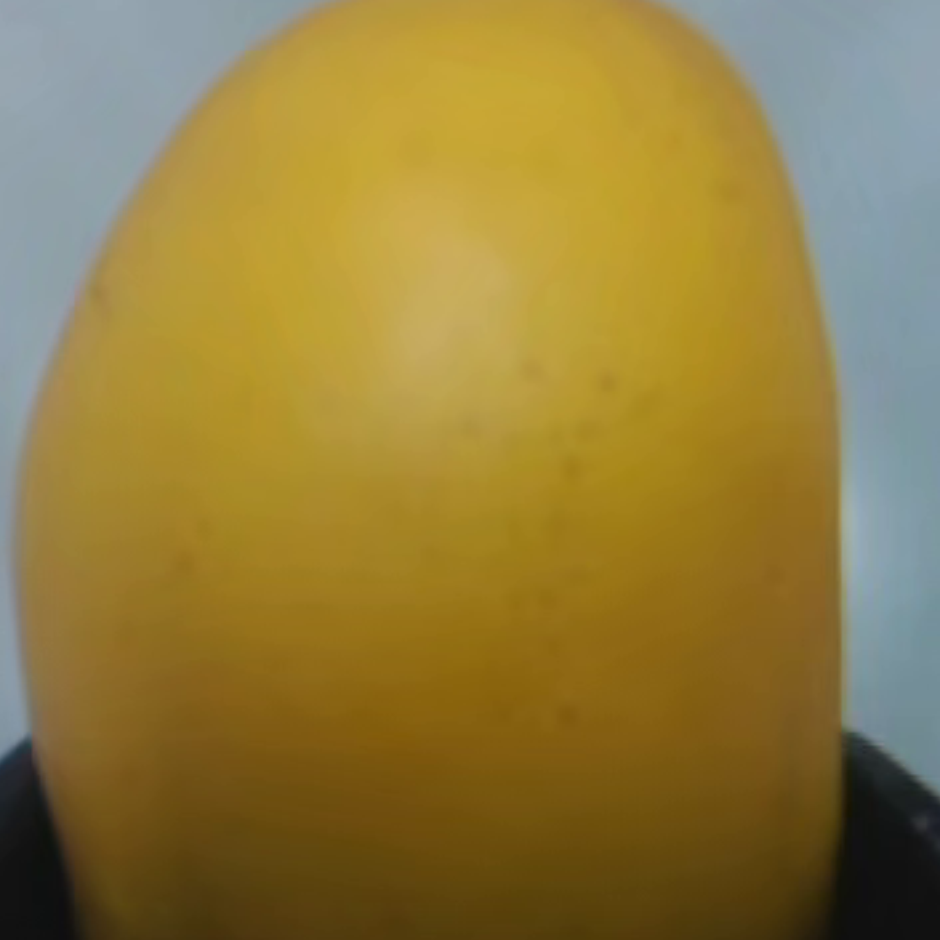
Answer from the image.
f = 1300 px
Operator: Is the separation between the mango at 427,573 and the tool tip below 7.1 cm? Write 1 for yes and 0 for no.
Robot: 1
